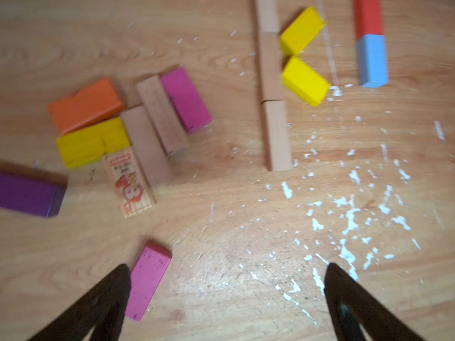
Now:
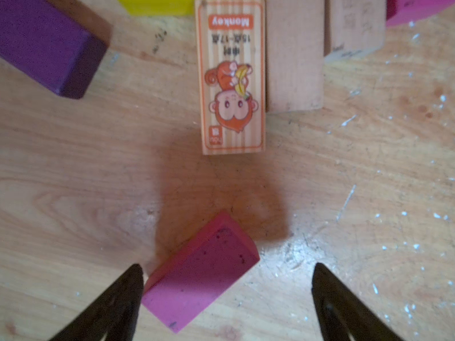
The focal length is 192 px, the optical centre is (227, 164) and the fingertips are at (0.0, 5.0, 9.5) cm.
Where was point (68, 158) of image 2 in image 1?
[55, 248]
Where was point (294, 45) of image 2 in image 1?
[151, 158]
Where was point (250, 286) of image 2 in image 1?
[179, 279]
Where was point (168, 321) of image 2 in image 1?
[132, 315]
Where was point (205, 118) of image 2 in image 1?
[121, 201]
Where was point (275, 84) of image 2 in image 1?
[149, 175]
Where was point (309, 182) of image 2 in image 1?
[189, 209]
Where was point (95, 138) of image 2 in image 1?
[69, 231]
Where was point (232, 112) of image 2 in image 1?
[132, 194]
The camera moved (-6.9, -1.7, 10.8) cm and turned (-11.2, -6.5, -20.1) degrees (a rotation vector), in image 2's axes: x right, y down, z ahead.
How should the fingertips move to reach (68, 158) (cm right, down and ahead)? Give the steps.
Match in image 1: (55, 248)
Lens distortion: small, but non-square pixels can throw off triangulation
Depth by eye ≈ 9.9 cm
Right of the camera = (x - centre x) × depth / focal length = (68 - 227) × 9.9 / 192 = -8.2 cm
Down from the camera = (y - centre y) × depth / focal length = (158 - 164) × 9.9 / 192 = -0.3 cm
Offset = (right, down, depth) - fingertips = (-8.2, -0.3, 9.9) - (0.0, 5.0, 9.5) = (-8.2, -5.3, 0.4) cm
Between the fingers? no
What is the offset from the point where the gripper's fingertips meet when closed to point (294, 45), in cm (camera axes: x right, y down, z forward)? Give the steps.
Match in image 1: (151, 158)
Lens distortion: small
Corrected for the turn = (151, 158) rotated by (11.2, 6.5, 20.1) degrees = (186, 99)
Shift in x = 186 - 294 = -108 px
Pixels from centre = 186 - 227 = -41 px
Depth = (focal length × move right - pixels from centre × move ahead) / shift = (192 × (-6.9) - (-41) × 10.8) / (-108) = (-1324.8 - (-442.8)) / (-108) = -882 / (-108) = 8.2 cm
Right of the camera ≈ 2.9 cm
Down from the camera ≈ -4.7 cm
Offset = (right, down, depth) - fingertips = (2.9, -4.7, 8.2) - (0.0, 5.0, 9.5) = (2.9, -9.7, -1.3) cm
Between the fingers? no
